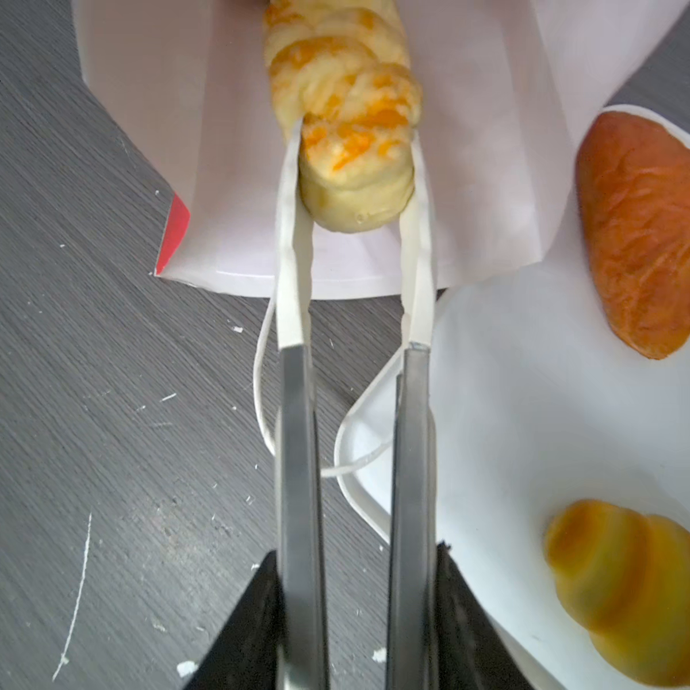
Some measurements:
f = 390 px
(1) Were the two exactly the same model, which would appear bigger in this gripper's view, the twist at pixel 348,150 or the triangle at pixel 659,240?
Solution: the twist
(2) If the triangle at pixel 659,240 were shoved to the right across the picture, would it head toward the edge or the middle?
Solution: the edge
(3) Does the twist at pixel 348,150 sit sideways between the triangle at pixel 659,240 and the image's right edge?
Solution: no
